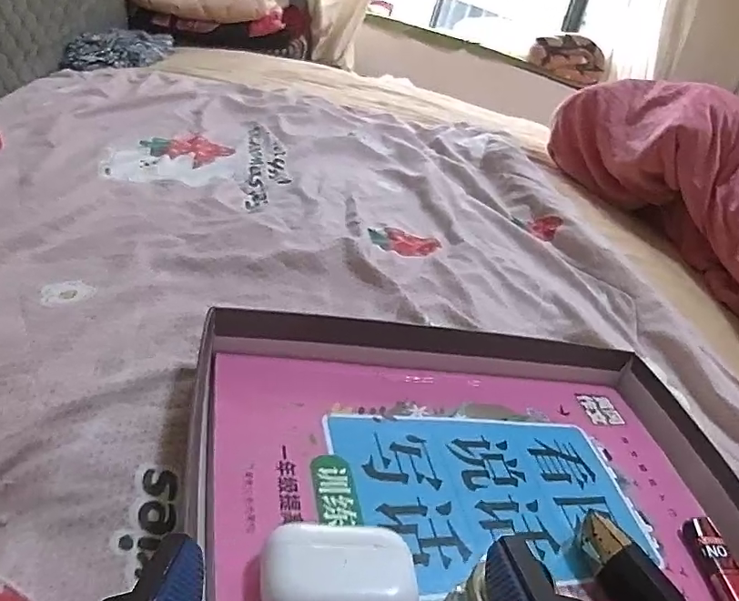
Prompt: Estimate how far from the lens the surface at (385, 99) is.
A) 2.8 metres
B) 1.3 metres
Response: B) 1.3 metres

Prompt: Camera-wise, the surface at (109, 21) or the surface at (655, 76), which is closer?
A) the surface at (655, 76)
B) the surface at (109, 21)
Response: B) the surface at (109, 21)

Prompt: If I'm looking through this camera, how far away is the surface at (529, 415)?
A) 1.6 metres
B) 0.7 metres
C) 0.3 metres
Response: C) 0.3 metres

Prompt: Estimate the distance that separates the surface at (237, 182) and the surface at (655, 76).
A) 4.5 metres
B) 2.0 metres
C) 3.0 metres
Response: C) 3.0 metres

Prompt: Is it the case that the surface at (237, 182) lies farther from the camera than the surface at (420, 78)?
A) No
B) Yes
Response: A) No

